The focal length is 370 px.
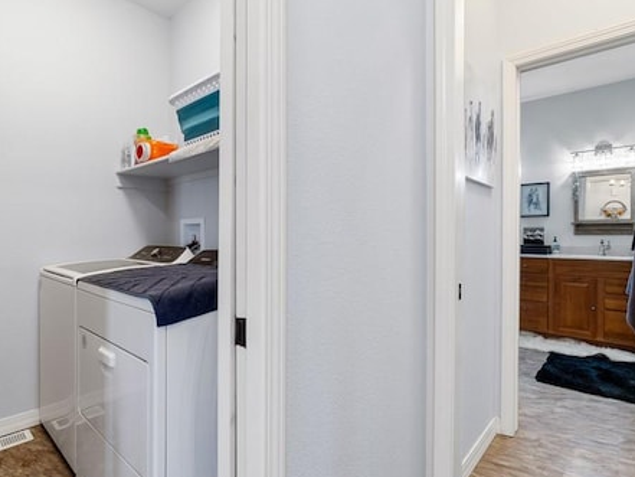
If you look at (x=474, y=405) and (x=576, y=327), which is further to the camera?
(x=576, y=327)

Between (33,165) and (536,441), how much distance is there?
3.15 meters

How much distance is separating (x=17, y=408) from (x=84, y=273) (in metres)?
0.98

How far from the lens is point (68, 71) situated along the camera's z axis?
78.3 inches

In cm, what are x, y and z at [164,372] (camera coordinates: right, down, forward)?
(-44, 38, 101)

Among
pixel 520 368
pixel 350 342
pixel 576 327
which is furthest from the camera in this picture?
pixel 576 327

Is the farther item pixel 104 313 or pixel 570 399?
pixel 570 399

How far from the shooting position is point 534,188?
481 cm

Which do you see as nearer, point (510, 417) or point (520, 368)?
point (510, 417)

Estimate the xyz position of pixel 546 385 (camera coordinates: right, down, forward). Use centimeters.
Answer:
(166, 108, 297)

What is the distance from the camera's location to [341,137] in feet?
3.09

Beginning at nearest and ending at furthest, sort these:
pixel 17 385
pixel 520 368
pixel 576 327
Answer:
pixel 17 385
pixel 520 368
pixel 576 327

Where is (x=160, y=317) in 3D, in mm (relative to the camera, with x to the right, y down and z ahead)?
(-442, 220, 983)

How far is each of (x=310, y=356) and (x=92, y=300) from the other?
3.06 ft

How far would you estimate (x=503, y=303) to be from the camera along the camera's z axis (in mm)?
2169

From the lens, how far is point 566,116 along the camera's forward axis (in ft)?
15.2

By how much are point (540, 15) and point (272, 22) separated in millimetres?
2029

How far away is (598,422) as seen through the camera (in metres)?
2.42

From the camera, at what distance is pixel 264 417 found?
738mm

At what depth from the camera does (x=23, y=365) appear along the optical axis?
1859mm

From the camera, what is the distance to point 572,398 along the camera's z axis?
276 cm

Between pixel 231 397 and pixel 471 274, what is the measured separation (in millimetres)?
1356

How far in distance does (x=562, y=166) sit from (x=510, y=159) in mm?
3077
